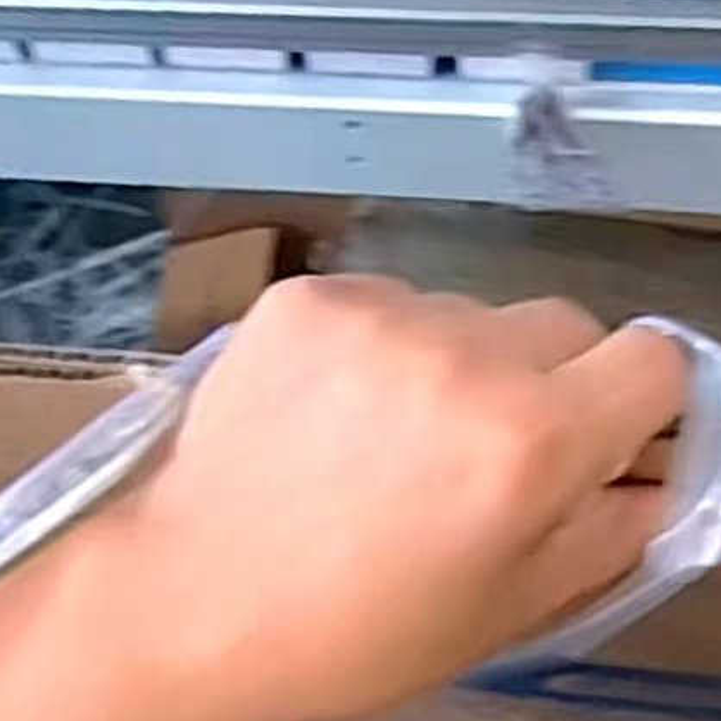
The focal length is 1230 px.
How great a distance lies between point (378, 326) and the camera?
225 millimetres

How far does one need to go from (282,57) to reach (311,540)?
1.341 feet

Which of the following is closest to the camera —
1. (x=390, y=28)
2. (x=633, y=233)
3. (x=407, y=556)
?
(x=407, y=556)

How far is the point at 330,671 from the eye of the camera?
22.2 cm

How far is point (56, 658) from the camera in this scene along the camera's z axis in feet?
0.753

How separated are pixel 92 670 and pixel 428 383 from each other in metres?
0.081

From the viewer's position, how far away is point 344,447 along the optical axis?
220mm

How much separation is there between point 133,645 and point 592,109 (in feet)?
1.367

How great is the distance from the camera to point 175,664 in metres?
0.225

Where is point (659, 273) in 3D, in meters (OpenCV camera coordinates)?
(0.240, -0.070, 0.984)

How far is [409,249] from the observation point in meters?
1.004

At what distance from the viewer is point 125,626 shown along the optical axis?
22.9cm

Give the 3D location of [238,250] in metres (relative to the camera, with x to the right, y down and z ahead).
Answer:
(-0.121, -0.110, 1.219)

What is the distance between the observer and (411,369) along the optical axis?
0.219 m

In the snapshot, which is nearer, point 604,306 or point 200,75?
point 200,75

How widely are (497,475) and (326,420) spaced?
33 millimetres

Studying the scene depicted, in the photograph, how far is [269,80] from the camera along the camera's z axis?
1.947 ft

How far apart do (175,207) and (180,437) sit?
98.0 cm

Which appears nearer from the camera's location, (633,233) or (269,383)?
(269,383)

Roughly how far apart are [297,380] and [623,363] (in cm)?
6.0

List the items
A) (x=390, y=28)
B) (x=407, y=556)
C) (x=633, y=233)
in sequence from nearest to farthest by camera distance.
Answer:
(x=407, y=556)
(x=390, y=28)
(x=633, y=233)

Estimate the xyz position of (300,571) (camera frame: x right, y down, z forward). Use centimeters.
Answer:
(-1.1, 3.7, 22.1)
